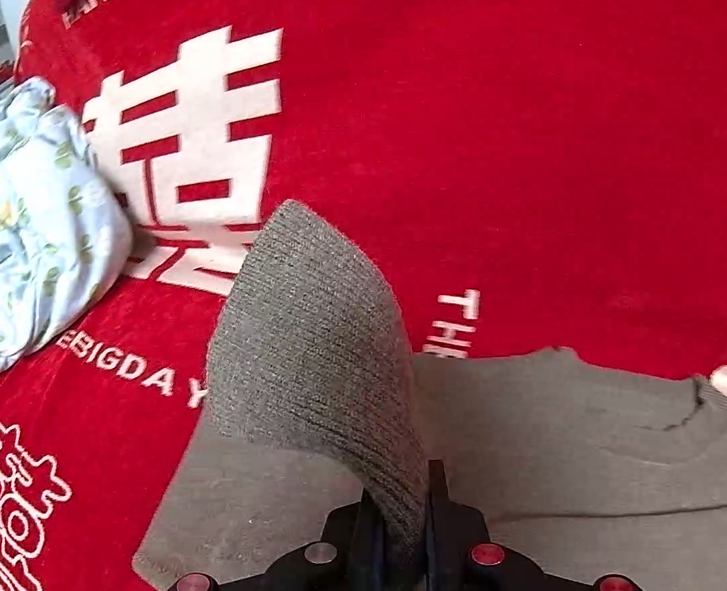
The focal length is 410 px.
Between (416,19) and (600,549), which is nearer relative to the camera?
(600,549)

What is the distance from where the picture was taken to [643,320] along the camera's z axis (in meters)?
0.254

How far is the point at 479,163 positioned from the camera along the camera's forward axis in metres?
0.269

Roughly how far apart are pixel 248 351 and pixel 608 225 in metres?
0.244

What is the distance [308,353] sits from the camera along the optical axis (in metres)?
0.085

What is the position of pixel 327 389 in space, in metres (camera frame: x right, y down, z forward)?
(-0.008, 0.019, 0.085)

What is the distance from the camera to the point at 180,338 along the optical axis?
0.410 m

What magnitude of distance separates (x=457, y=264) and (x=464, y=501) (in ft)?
0.577

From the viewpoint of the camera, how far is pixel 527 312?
0.310 m

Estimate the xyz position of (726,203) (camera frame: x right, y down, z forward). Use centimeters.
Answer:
(22.4, -7.2, 18.3)

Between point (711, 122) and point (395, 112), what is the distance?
0.222 m

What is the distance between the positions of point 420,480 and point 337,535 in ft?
0.082

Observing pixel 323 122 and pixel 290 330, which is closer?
pixel 290 330

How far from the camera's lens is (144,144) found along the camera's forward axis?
0.428 meters

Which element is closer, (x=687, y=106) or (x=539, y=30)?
(x=687, y=106)

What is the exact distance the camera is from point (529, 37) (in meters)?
0.220

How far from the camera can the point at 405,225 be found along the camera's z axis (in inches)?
12.60

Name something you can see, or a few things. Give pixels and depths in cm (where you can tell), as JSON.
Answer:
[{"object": "grey knitted sleeve", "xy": [316, 339], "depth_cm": 8.6}, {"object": "grey knitted sweater", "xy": [638, 513], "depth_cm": 20.6}, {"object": "crumpled pale blue floral cloth", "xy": [2, 258]}]
